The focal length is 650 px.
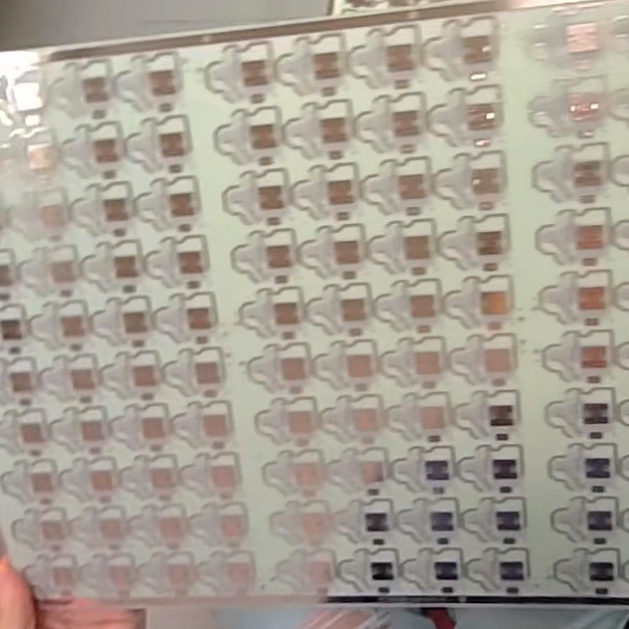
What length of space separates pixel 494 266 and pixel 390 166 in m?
0.069

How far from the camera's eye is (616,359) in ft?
0.962

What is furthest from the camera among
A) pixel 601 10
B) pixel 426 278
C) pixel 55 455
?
pixel 55 455

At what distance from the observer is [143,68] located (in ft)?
1.093

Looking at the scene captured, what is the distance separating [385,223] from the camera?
313mm

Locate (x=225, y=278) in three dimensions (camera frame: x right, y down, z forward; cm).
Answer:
(-4.1, -1.9, 34.5)

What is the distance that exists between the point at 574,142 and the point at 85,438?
0.994ft

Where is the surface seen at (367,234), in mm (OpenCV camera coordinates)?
(29, -40, 317)

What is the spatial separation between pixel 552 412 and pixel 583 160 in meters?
0.125

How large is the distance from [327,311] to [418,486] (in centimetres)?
10.5

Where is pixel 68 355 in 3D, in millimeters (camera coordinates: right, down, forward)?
(-125, 21, 380)

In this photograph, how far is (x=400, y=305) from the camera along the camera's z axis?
32.1 centimetres

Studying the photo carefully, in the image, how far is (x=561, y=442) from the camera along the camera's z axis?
313mm

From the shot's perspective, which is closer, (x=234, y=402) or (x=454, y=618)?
(x=234, y=402)

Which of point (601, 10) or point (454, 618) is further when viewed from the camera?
point (454, 618)

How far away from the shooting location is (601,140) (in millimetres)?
270

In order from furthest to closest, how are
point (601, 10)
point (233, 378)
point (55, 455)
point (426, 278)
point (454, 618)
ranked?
point (454, 618) → point (55, 455) → point (233, 378) → point (426, 278) → point (601, 10)

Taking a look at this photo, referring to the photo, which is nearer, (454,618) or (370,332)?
(370,332)

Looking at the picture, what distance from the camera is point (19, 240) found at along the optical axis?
1.223 ft

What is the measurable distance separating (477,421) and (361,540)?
9.5 centimetres

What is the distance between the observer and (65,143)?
1.150 feet

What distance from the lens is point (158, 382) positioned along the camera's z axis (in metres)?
0.370

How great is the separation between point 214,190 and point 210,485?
161 mm
